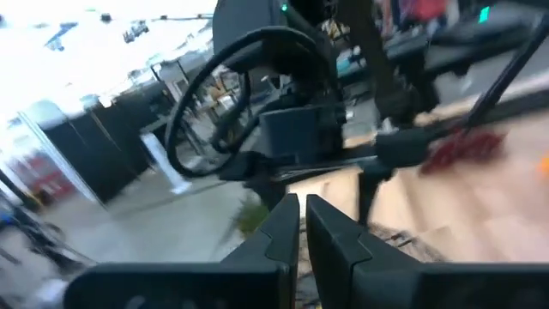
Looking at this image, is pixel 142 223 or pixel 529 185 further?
pixel 142 223

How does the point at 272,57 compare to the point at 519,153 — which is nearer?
the point at 272,57

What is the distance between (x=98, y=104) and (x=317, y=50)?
5.201m

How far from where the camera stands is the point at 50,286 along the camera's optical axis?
2781 millimetres

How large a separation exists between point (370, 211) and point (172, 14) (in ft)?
16.263

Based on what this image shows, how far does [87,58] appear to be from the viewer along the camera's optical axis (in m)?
4.228

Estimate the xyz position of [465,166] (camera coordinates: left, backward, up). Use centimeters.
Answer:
(-34.5, -50.4, -1.6)

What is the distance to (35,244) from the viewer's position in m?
2.579

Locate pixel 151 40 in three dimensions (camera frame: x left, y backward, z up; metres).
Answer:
(1.986, -4.362, 1.840)

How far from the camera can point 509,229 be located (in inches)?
14.16

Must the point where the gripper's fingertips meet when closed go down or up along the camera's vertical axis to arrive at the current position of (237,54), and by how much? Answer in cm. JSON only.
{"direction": "up", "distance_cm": 9.3}

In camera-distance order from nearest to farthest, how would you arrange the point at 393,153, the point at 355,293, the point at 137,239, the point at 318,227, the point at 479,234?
1. the point at 355,293
2. the point at 318,227
3. the point at 393,153
4. the point at 479,234
5. the point at 137,239

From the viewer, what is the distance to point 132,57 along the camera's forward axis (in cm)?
436.0

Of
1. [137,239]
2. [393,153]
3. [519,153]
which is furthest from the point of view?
[137,239]

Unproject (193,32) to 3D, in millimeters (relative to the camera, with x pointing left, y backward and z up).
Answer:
(1349, -4461, 2017)

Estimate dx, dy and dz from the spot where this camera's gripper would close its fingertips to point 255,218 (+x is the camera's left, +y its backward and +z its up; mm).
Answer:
(50, -399, -93)

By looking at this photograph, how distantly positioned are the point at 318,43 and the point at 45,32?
5.132 meters

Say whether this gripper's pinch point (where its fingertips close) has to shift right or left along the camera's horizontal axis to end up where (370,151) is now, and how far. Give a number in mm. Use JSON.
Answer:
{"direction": "right", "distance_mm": 67}

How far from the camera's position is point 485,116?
0.581 metres

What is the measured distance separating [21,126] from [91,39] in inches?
65.54

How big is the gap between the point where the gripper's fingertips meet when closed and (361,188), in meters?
0.133

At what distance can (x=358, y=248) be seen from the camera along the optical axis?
6.4cm

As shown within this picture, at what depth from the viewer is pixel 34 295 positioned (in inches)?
108.01

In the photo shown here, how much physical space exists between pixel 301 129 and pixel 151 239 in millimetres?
3279

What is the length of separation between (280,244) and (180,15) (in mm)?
5058

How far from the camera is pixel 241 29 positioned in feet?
0.643

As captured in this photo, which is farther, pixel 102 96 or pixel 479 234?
pixel 102 96
